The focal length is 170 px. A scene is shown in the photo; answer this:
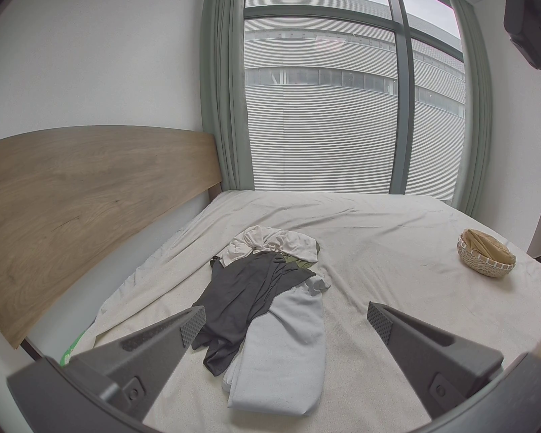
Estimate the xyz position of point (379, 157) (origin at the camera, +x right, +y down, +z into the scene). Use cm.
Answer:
(98.8, -55.0, 137.5)

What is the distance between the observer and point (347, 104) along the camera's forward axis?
124.1cm

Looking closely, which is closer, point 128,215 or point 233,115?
point 128,215

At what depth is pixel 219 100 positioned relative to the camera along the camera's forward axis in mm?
1146

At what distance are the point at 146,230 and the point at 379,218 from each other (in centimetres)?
111.6

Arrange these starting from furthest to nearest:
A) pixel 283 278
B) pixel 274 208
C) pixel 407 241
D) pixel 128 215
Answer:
pixel 274 208, pixel 407 241, pixel 128 215, pixel 283 278

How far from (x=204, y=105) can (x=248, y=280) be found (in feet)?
4.429

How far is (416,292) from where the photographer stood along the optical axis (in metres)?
0.373

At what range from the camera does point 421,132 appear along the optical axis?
1.136m

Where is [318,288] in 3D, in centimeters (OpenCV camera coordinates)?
(12.7, 19.3, 43.4)

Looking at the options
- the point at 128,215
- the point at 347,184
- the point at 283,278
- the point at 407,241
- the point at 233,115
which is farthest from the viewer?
the point at 347,184

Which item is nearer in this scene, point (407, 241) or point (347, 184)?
point (407, 241)

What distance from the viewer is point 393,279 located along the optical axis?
438mm

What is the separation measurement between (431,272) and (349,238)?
34.0cm

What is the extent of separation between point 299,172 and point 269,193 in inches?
14.50

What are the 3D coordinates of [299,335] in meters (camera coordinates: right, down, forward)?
(0.056, 0.240, 0.304)

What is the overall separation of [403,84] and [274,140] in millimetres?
1280

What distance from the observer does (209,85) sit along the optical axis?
3.679 feet

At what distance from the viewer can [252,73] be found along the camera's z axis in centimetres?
121.8

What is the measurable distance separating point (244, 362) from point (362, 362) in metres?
0.223

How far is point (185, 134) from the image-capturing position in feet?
2.951

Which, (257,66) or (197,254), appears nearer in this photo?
(197,254)

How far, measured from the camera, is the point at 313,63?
1.141 metres
